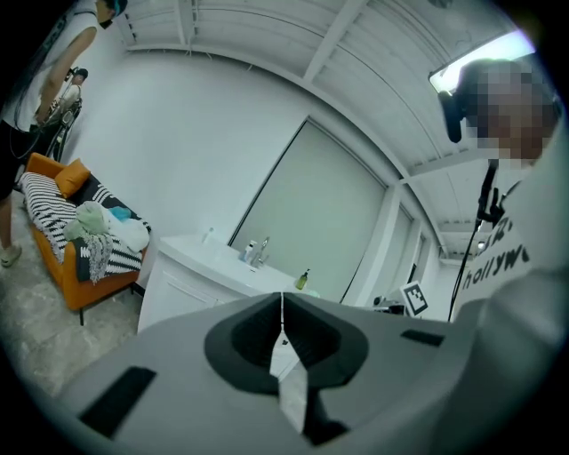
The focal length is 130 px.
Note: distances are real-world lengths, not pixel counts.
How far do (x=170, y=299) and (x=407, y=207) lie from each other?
3219 mm

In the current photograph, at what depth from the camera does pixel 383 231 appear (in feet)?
5.125

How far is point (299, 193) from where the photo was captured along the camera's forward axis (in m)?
1.369

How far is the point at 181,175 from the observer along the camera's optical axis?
2.925 ft

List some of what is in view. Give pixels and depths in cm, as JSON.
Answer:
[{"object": "cabinet", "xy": [173, 284], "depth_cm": 48.7}]

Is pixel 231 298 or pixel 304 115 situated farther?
pixel 304 115

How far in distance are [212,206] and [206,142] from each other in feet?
1.881

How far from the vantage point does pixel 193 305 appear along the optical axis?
20.14 inches

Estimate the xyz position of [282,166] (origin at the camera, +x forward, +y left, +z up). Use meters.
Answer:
(1.324, 0.007, 0.628)

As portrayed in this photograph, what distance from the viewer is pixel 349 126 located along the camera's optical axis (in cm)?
140.0

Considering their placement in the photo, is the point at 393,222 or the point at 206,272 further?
the point at 393,222

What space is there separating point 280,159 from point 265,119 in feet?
1.416

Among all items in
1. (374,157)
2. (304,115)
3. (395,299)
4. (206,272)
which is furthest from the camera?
(374,157)

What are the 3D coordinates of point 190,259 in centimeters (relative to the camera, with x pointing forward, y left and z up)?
(48.7, 38.4, -13.5)

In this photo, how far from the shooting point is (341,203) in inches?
60.12

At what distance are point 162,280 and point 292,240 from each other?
1.097m

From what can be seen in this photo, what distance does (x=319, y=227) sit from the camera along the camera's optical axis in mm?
1437

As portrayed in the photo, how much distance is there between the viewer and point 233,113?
39.47 inches
